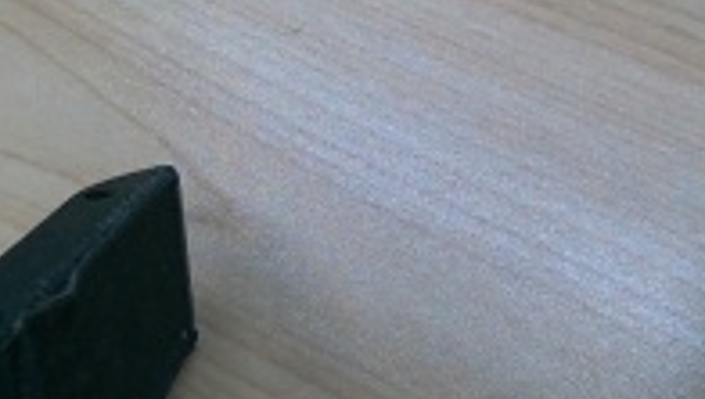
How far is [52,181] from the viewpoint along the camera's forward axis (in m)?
0.116

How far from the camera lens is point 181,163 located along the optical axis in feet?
0.378

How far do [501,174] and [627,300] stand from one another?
0.081 ft

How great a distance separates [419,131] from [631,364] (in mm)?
44

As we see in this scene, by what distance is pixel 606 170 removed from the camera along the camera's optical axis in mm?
109

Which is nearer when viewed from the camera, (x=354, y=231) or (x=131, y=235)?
(x=131, y=235)

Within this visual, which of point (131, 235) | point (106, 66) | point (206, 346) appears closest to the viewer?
point (131, 235)

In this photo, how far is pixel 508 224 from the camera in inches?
4.19

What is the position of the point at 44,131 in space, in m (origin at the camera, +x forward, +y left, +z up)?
(0.119, 0.045, 0.010)

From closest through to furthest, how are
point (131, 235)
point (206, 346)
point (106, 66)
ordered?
point (131, 235) < point (206, 346) < point (106, 66)

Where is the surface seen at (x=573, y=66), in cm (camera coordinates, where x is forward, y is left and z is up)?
(11.7, -3.4, 2.0)

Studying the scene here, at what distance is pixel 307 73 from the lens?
12.0cm

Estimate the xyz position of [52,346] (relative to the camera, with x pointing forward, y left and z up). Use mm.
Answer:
(67, 24, -12)

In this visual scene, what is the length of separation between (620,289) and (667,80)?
0.035m

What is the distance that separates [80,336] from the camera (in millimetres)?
71

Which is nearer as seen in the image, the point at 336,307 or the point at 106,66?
the point at 336,307

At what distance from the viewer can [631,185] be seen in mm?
107

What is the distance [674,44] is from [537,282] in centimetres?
4.6

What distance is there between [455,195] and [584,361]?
0.028 metres

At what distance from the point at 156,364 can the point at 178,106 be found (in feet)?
0.153

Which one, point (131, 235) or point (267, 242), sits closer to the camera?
point (131, 235)

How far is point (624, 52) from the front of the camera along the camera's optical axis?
11.8 centimetres

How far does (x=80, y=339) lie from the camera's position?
71 millimetres
